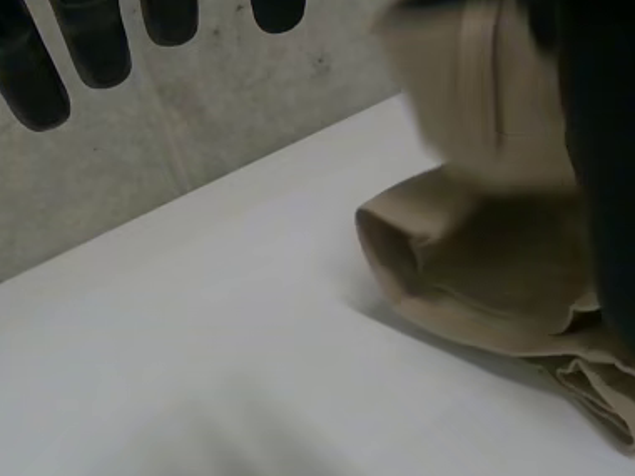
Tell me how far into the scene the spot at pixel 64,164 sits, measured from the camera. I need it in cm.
About 69.4 cm.
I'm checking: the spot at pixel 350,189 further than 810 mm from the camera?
No
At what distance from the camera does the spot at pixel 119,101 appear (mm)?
It's 709 mm away.
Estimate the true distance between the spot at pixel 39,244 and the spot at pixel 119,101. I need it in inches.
That's roughly 7.0 in.
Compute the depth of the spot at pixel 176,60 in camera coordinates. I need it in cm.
It's roughly 73.0 cm from the lens.
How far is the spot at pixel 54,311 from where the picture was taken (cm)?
54.1 cm or so.
